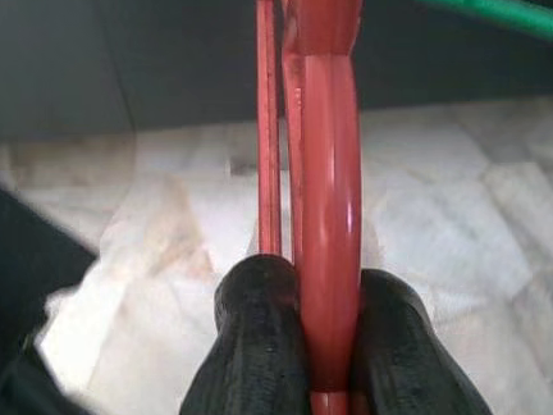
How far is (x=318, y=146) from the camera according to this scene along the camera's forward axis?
0.08 m

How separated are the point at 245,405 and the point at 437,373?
0.02m

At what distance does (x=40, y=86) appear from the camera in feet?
2.82

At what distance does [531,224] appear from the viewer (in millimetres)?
1016

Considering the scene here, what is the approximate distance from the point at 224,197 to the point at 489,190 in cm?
55.4

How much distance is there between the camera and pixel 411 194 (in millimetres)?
1094

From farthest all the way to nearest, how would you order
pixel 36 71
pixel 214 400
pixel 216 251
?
1. pixel 216 251
2. pixel 36 71
3. pixel 214 400

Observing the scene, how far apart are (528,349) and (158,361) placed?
60.6 centimetres

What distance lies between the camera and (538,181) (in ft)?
3.60

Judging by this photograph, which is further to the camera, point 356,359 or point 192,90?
point 192,90

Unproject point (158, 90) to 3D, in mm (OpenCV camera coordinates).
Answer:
(-198, -195, 876)

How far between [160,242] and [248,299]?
3.221 feet

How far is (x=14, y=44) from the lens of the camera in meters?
0.81

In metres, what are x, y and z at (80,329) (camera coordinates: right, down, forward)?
(-0.346, 0.216, 0.899)

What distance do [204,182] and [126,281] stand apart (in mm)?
291

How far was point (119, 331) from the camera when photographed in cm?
89.4

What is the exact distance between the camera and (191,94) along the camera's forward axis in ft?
2.91

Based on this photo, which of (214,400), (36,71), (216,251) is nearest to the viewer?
(214,400)

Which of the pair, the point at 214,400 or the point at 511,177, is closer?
the point at 214,400

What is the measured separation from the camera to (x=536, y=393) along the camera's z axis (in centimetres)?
78.7

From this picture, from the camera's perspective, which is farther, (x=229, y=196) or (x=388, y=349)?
(x=229, y=196)

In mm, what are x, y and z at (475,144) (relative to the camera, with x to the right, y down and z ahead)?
(452, -143, 1196)

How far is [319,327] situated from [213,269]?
91.9 centimetres
